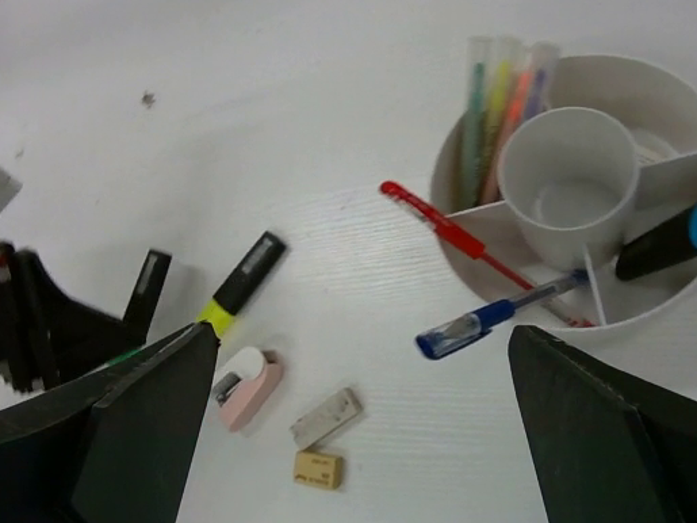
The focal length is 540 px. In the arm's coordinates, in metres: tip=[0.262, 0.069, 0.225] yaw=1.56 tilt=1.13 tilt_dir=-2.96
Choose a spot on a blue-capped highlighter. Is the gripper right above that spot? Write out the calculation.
Blue-capped highlighter: pixel (696, 228)
Spot straight below the gripper: (435, 352)
Gap right in the image ≈ 0.105 m
Gap up in the image ≈ 0.052 m
Image right, in the arm's axes = (cos(yaw), sin(yaw)) = (cos(1.56), sin(1.56)) = (0.011, 1.000)
Image up, in the arm's axes = (-sin(yaw), cos(yaw)) = (-1.000, 0.011)
Move = gap right × image right + gap up × image up = 0.105 × (0.011, 1.000) + 0.052 × (-1.000, 0.011) = (-0.051, 0.106) m
Target = tip + move = (0.262, 0.069) + (-0.051, 0.106) = (0.211, 0.175) m
Length of the move = √((-0.051)² + 0.106²) = 0.118 m
Lined up (within 0.02 m)? 0.118 ≥ 0.02, so no
